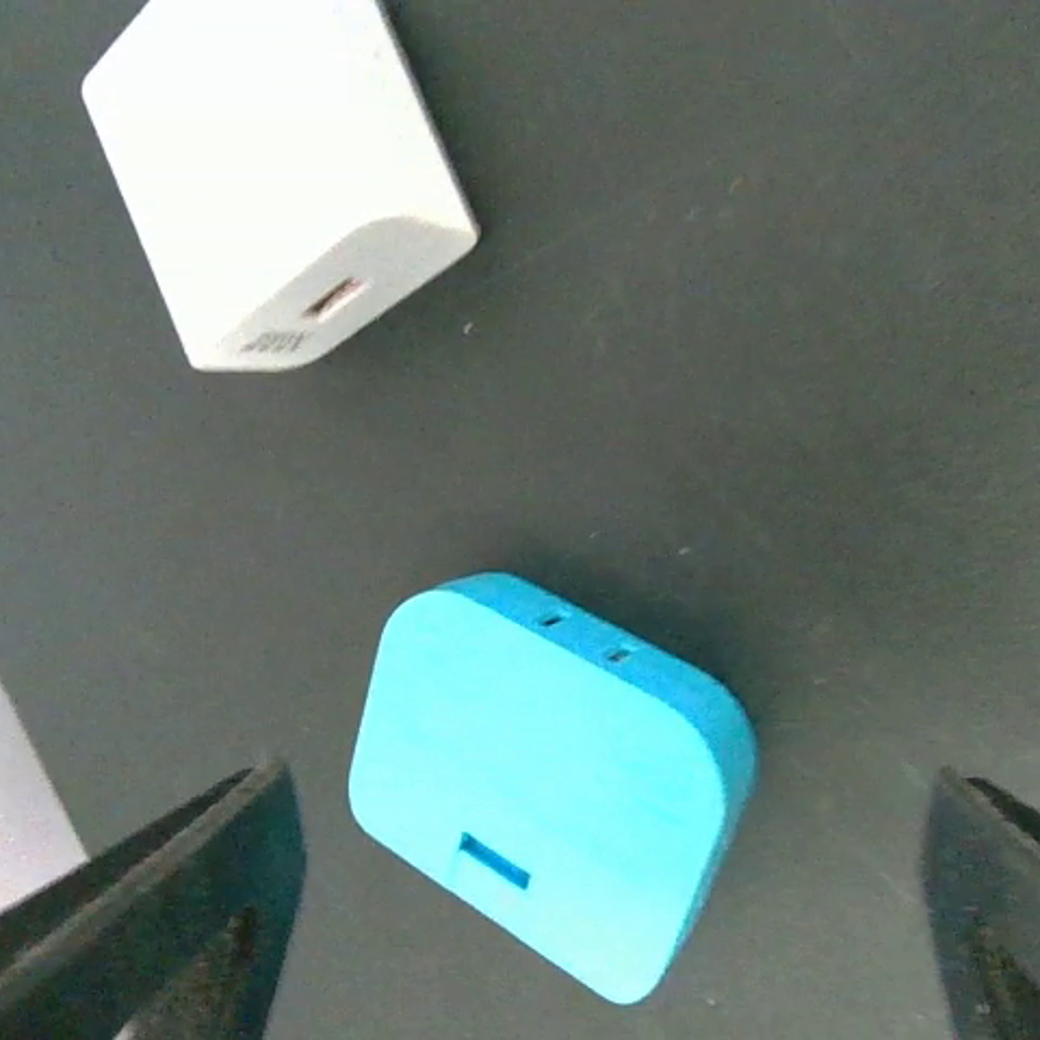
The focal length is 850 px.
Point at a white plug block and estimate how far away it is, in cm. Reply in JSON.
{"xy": [267, 135], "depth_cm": 12.6}
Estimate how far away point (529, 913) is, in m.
0.139
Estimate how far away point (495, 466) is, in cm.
15.0
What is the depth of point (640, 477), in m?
0.138
